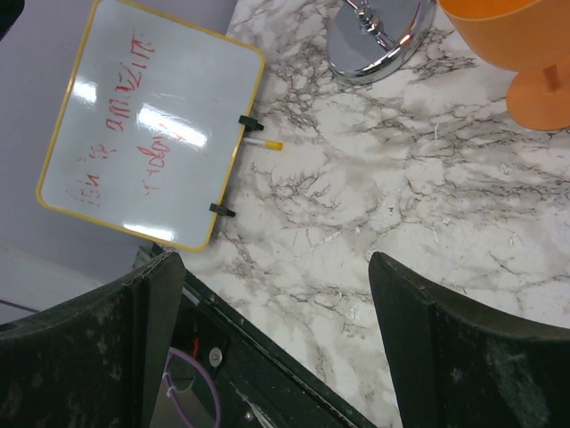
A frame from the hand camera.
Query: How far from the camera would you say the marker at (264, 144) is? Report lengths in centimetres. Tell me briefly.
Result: In this image, the depth of the marker at (264, 144) is roughly 55.1 cm.
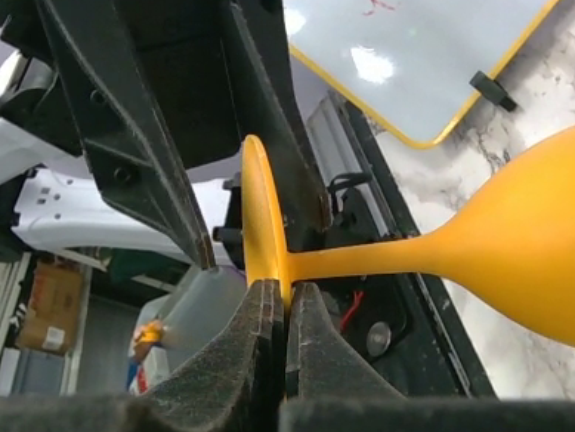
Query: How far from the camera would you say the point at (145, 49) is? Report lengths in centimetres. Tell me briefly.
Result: In this image, the depth of the point at (145, 49) is roughly 20.8 cm.
